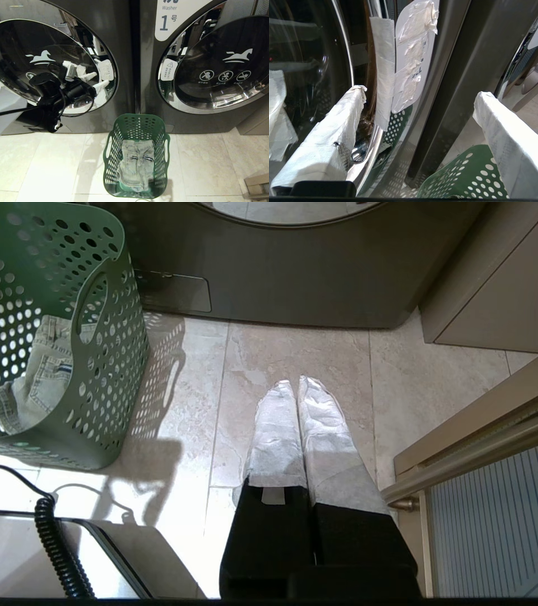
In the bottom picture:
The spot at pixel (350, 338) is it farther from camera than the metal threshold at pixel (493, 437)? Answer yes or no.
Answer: Yes.
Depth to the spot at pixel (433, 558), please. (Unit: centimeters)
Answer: I'd say 55.8 cm.
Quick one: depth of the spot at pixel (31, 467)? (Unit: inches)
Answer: It's about 26.8 in away.
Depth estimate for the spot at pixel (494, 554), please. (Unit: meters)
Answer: 0.426 m from the camera.
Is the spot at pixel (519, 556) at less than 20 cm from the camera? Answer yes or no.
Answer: No.
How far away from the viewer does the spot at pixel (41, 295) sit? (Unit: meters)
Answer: It's roughly 0.694 m from the lens.
